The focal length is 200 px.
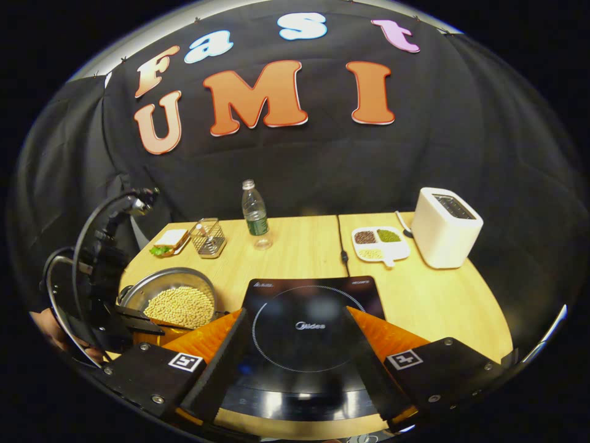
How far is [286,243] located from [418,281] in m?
0.387

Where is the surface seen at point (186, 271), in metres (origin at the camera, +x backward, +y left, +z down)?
(-0.400, 0.247, 0.124)

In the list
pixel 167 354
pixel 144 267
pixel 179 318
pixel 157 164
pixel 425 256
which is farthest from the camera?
pixel 157 164

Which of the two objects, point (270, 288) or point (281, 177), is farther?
point (281, 177)

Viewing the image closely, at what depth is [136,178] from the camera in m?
0.778

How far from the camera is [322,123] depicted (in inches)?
23.41

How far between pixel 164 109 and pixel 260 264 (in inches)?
31.54

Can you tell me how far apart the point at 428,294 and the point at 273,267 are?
38.2cm

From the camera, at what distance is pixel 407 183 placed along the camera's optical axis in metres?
0.665

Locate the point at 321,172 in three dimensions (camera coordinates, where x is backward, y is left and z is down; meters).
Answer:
(-0.692, -0.095, -0.197)

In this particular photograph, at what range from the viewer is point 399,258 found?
0.447 metres

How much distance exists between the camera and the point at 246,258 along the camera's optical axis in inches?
21.78

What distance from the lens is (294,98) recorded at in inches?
21.65

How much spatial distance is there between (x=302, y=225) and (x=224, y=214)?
36.6 centimetres

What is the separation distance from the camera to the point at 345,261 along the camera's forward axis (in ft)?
1.544

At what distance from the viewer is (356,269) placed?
456 mm

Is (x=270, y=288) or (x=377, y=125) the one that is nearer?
(x=270, y=288)

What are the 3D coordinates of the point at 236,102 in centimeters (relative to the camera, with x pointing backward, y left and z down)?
(-56.8, 19.5, -47.4)

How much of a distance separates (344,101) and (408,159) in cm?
31.8

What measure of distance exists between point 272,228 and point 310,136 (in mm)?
378

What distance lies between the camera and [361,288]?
37.0cm

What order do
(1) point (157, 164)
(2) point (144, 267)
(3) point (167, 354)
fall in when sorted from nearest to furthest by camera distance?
(3) point (167, 354)
(2) point (144, 267)
(1) point (157, 164)

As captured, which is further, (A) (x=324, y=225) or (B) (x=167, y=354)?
(A) (x=324, y=225)
